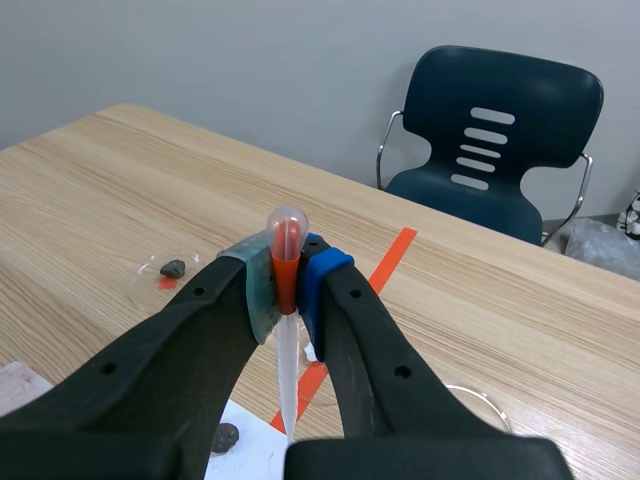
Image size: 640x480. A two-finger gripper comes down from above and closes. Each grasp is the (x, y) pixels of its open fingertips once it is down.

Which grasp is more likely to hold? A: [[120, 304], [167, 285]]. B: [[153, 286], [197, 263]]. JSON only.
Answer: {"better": "B", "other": "misses"}

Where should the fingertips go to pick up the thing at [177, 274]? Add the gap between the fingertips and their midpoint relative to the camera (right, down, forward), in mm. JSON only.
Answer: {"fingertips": [[152, 274], [196, 271]], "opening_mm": 52, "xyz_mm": [-182, 42, 469]}

